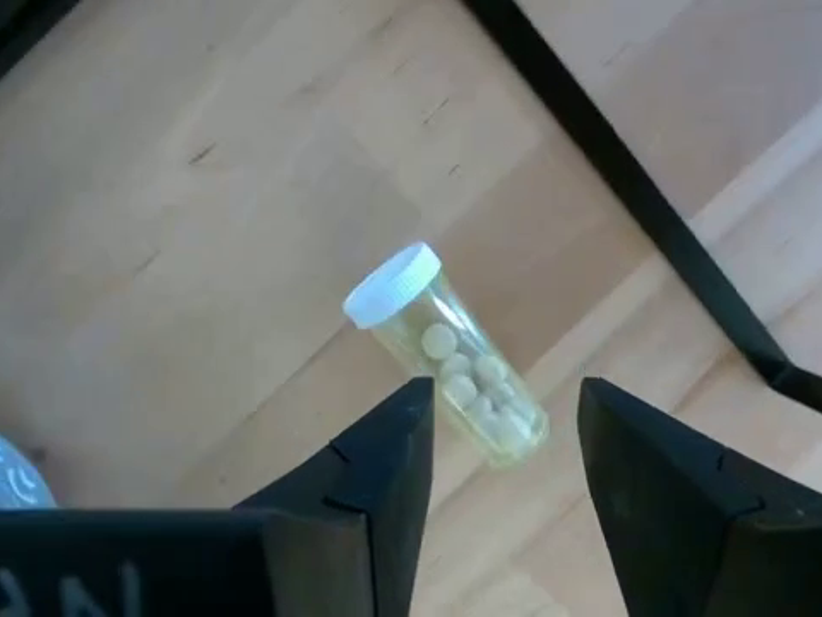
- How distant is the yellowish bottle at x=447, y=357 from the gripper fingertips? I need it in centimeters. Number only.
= 4
